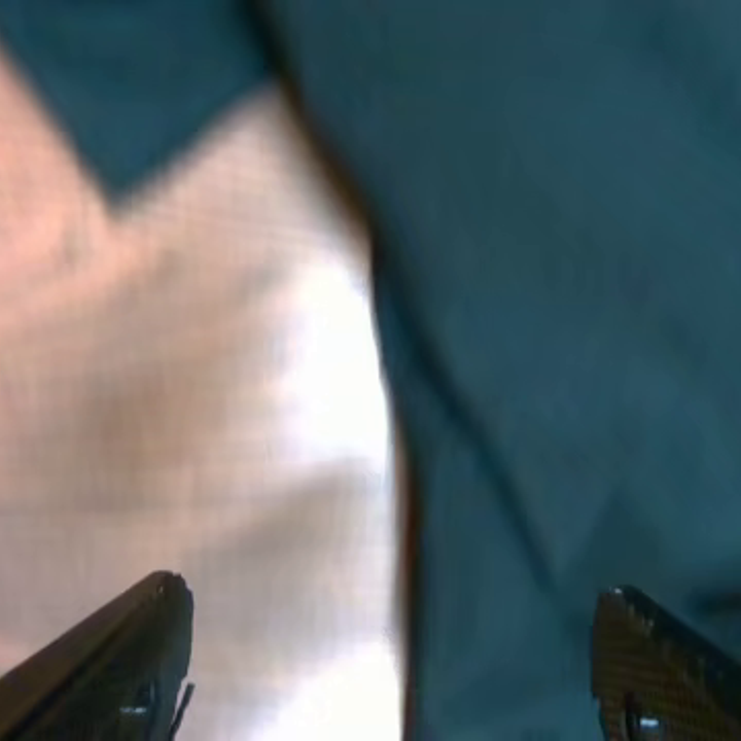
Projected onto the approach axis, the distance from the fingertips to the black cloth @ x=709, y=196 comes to 17.3 cm.
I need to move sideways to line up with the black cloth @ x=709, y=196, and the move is 11.3 cm to the right.
